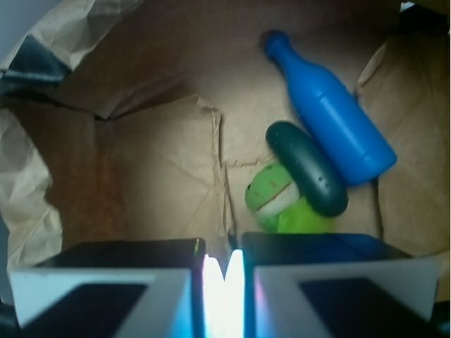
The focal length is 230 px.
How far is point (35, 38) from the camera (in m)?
0.086
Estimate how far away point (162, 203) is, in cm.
18.6
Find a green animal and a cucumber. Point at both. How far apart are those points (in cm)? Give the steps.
Green animal: at (277, 205), depth ≈ 14.1 cm
Cucumber: at (320, 183), depth ≈ 13.7 cm
Offset in the image plane ≈ 2.8 cm
Depth offset = 14.1 − 13.7 = 0.4 cm
Straight-line distance = √(offset in the image plane² + depth offset²) = √(2.8² + 0.4²) = 2.8 cm
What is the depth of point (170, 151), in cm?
18.5
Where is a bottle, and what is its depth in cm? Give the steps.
Pixel: (331, 114)
Edges: (302, 121), (346, 89)
Size in pixels = √((346 − 302)² + (121 − 89)²) = 54 px
Real size ≈ 3.2 cm
Depth = focal length × real size / size in pixels = 230 × 3.2 / 54 = 13.6 cm
